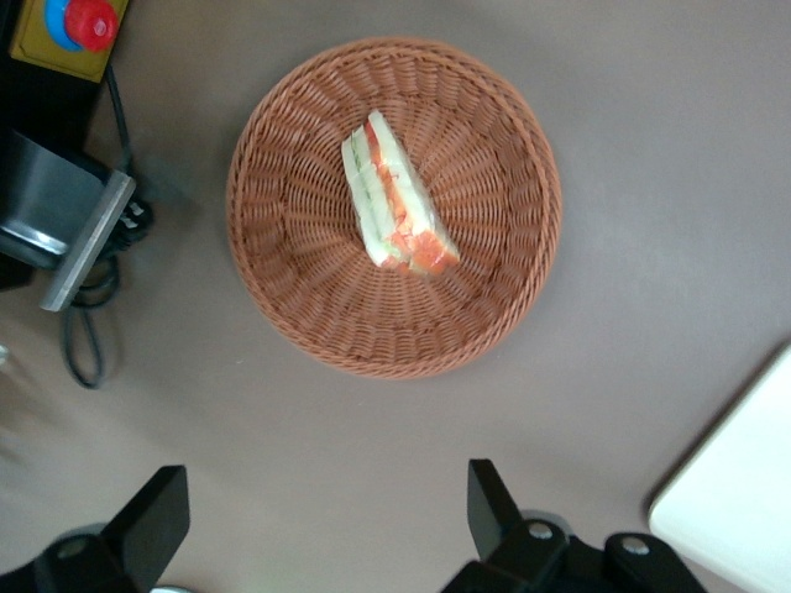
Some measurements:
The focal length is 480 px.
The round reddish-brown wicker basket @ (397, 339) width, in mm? ~293 mm
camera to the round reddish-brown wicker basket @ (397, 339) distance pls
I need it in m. ~0.472 m
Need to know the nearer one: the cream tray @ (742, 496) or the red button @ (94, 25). the red button
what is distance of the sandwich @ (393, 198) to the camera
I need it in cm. ~36.4 cm
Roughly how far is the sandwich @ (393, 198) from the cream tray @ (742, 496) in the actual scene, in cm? ~48.7 cm
